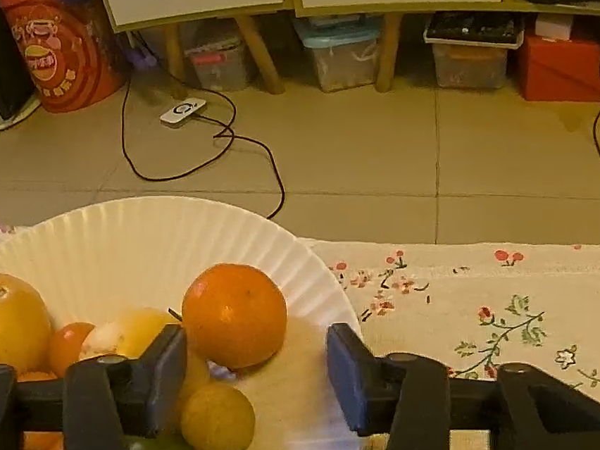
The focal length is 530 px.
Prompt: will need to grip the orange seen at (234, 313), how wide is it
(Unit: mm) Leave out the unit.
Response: 37

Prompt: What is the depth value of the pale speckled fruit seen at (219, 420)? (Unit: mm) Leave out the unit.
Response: 161

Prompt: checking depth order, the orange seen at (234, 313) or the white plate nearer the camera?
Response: orange

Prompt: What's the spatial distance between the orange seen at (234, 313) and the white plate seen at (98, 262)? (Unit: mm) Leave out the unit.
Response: 100

